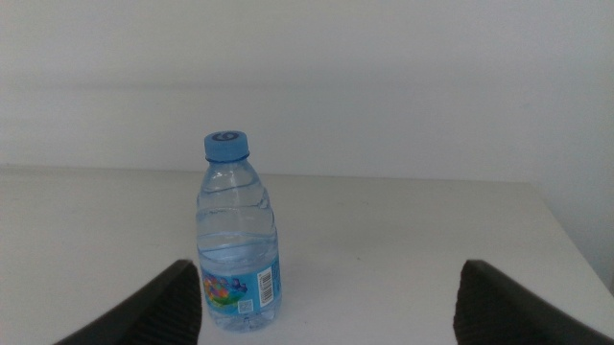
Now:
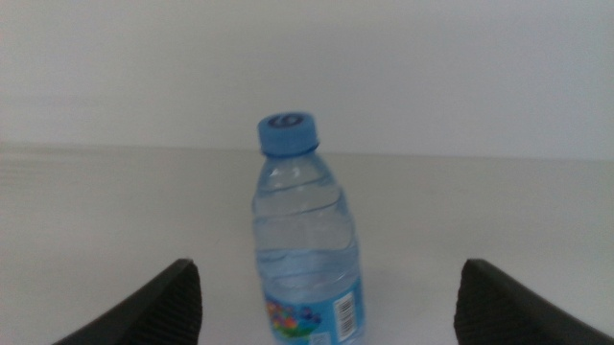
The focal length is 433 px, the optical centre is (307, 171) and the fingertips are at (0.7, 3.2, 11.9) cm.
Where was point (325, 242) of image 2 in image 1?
[252, 228]
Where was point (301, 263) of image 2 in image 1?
[233, 244]
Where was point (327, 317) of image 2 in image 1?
[252, 287]
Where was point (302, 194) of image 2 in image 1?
[236, 193]
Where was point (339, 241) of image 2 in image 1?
[263, 228]
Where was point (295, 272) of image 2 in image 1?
[228, 251]
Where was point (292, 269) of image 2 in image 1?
[225, 249]
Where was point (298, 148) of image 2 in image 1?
[234, 156]
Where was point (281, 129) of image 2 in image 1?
[222, 142]
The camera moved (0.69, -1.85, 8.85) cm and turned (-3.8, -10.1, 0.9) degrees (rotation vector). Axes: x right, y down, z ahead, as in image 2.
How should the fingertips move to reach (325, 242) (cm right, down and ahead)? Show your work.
In image 1: (252, 228)
Lens distortion: small
Corrected for the turn = (252, 228) rotated by (3.8, 10.1, -0.9) degrees = (329, 199)
Parallax in y = 199 - 242 = -43 px
Pixels from centre = 199 - 171 = 28 px
Depth = (focal length × move down - pixels from centre × move ahead) / parallax = (433 × (-1.85) - 28 × 8.85) / (-43) = (-801.05 - 247.8) / (-43) = -1048.85 / (-43) = 24.4 cm
Right of the camera = (x - centre x) × depth / focal length = (325 - 307) × 24.4 / 433 = 1.0 cm
Down from the camera = (y - centre y) × depth / focal length = (242 - 171) × 24.4 / 433 = 4.0 cm
From the fingertips = (right, down, depth) - fingertips = (1.0, 4.0, 24.4) - (0.7, 3.2, 11.9) = (0.3, 0.8, 12.5) cm
Between the fingers? no
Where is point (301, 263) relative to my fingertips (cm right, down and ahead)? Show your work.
In image 1: (233, 244)
Lens distortion: small
Corrected for the turn = (233, 244) rotated by (3.8, 10.1, -0.9) degrees = (311, 214)
Parallax in y = 214 - 263 = -49 px
Pixels from centre = 214 - 171 = 43 px
Depth = (focal length × move down - pixels from centre × move ahead) / parallax = (433 × (-1.85) - 43 × 8.85) / (-49) = (-801.05 - 380.55) / (-49) = -1181.6 / (-49) = 24.1 cm
Right of the camera = (x - centre x) × depth / focal length = (301 - 307) × 24.1 / 433 = -0.3 cm
Down from the camera = (y - centre y) × depth / focal length = (263 - 171) × 24.1 / 433 = 5.1 cm
From the fingertips = (right, down, depth) - fingertips = (-0.3, 5.1, 24.1) - (0.7, 3.2, 11.9) = (-1.0, 1.9, 12.2) cm
Between the fingers? no
